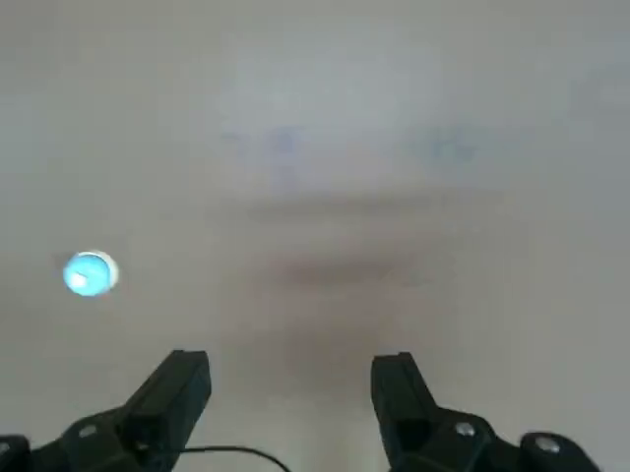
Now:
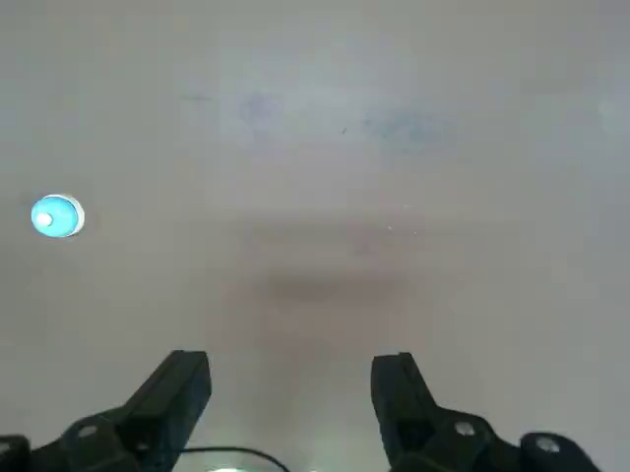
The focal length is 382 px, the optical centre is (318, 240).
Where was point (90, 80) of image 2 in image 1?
[108, 132]
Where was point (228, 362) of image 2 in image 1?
[276, 405]
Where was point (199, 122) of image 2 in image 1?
[224, 163]
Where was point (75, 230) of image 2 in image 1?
[110, 286]
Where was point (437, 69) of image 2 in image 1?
[476, 78]
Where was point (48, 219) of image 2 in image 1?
[82, 280]
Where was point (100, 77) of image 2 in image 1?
[119, 127]
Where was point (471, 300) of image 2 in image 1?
[530, 322]
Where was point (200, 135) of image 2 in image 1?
[226, 176]
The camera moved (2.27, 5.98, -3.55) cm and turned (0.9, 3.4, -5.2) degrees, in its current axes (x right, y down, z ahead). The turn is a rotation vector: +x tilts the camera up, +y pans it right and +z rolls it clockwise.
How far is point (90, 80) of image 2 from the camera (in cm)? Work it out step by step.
In image 1: (108, 132)
Lens distortion: small
With the camera's turn undone = (108, 132) rotated by (-0.9, -3.4, 5.2) degrees = (89, 115)
Parallax in y = 115 − 80 = 35 px
Pixels from centre = 115 − 240 = -125 px
Depth = (focal length × move down − pixels from centre × move ahead) / parallax = (382 × 5.98 − (-125) × (-3.55)) / 35 = (2284.36 − 443.75) / 35 = 1840.61 / 35 = 52.6 cm
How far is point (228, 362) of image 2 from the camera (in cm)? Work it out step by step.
In image 1: (276, 405)
Lens distortion: small
With the camera's turn undone = (276, 405) rotated by (-0.9, -3.4, 5.2) degrees = (237, 408)
Parallax in y = 408 − 362 = 46 px
Pixels from centre = 408 − 240 = 168 px
Depth = (focal length × move down − pixels from centre × move ahead) / parallax = (382 × 5.98 − 168 × (-3.55)) / 46 = (2284.36 − (-596.4)) / 46 = 2880.76 / 46 = 62.6 cm
